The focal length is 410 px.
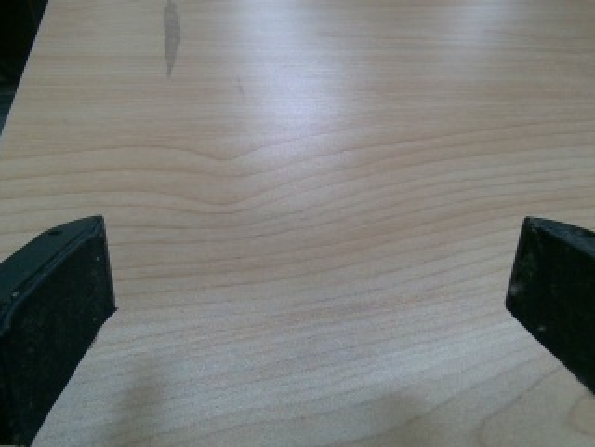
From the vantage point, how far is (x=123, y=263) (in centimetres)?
14.6

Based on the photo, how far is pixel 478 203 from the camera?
18.6 cm

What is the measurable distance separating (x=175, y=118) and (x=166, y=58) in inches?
2.17

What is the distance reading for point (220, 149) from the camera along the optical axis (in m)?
0.189

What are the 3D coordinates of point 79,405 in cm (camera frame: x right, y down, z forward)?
(-6.4, 5.3, 11.4)

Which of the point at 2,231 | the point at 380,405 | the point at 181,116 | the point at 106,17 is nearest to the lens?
the point at 380,405

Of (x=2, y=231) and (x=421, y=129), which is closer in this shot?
(x=2, y=231)

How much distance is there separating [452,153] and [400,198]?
0.046 meters

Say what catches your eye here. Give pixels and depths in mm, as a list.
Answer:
- table (320,103): 220 mm

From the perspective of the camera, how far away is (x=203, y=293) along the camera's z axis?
0.466 feet

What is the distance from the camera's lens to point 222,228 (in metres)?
0.161

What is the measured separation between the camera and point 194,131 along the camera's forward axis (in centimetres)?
19.5

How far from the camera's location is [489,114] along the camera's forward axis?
232 mm

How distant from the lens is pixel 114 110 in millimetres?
199

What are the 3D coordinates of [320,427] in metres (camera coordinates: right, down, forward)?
(0.007, 0.060, 0.118)

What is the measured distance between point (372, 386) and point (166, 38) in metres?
0.226

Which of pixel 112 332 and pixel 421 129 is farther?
pixel 421 129

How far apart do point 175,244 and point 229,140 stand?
6.4 centimetres
